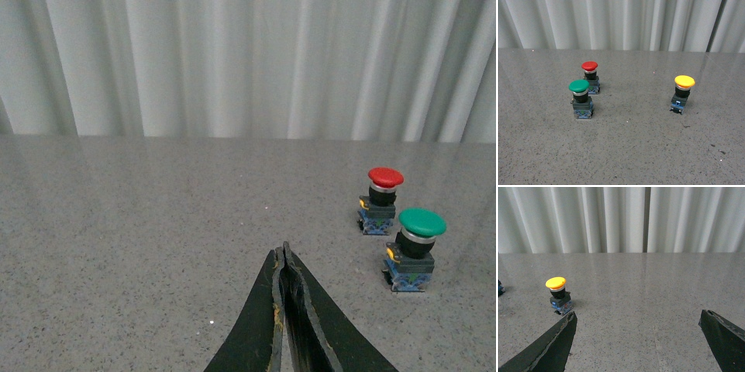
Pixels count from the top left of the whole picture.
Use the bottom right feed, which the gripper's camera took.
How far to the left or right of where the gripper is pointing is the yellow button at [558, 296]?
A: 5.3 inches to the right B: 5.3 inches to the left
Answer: B
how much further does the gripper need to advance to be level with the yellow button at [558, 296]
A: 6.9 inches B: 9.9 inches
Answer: A
